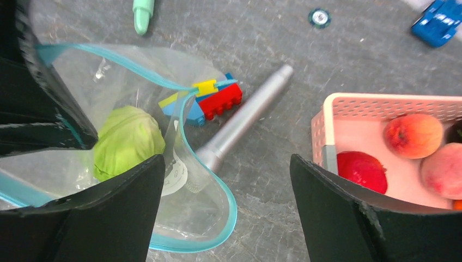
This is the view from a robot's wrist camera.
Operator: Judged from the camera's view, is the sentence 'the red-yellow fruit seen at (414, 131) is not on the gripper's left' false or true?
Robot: true
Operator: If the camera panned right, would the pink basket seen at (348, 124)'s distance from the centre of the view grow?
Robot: no
